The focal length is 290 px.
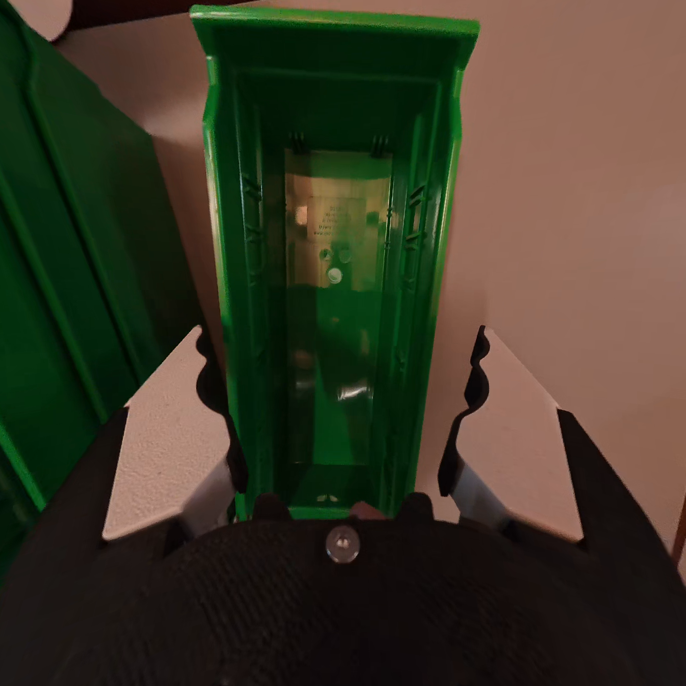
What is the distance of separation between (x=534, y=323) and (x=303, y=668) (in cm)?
26.9

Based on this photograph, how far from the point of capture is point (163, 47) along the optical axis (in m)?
0.188

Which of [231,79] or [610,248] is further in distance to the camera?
[610,248]

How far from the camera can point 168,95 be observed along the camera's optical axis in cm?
19.6

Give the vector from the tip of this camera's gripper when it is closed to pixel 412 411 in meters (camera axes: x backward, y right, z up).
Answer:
(-0.001, 0.037, -0.051)

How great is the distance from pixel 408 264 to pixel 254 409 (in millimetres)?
122

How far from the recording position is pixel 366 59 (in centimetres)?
11.9

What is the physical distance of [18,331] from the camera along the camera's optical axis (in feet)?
0.320

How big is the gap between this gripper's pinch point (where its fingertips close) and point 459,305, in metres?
0.129

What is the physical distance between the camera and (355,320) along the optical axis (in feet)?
0.759

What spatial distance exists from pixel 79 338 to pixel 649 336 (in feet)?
1.270

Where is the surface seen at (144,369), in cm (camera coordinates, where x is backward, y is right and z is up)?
(-15.2, -10.4, -1.4)

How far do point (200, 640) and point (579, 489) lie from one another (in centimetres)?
7.5

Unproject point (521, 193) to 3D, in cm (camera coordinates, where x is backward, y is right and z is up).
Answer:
(-21.3, 13.2, 11.0)

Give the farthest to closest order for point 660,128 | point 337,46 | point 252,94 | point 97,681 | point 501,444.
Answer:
point 660,128 → point 252,94 → point 337,46 → point 501,444 → point 97,681

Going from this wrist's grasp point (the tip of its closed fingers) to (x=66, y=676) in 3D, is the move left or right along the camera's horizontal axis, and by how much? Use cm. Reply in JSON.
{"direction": "left", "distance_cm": 3.6}

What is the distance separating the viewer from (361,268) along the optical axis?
8.70 inches

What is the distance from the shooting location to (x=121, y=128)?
16.8 cm

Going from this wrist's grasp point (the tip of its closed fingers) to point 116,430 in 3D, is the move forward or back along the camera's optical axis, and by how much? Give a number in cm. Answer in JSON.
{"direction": "back", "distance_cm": 7.9}

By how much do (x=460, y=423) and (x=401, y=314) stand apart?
108mm

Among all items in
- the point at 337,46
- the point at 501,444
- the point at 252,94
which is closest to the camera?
the point at 501,444

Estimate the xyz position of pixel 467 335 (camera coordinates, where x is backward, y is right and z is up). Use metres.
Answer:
(-0.244, 0.106, 0.007)

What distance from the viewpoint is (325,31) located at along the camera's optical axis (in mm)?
107

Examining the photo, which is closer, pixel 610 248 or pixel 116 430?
pixel 116 430

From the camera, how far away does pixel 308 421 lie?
0.253m

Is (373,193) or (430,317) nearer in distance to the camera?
(430,317)
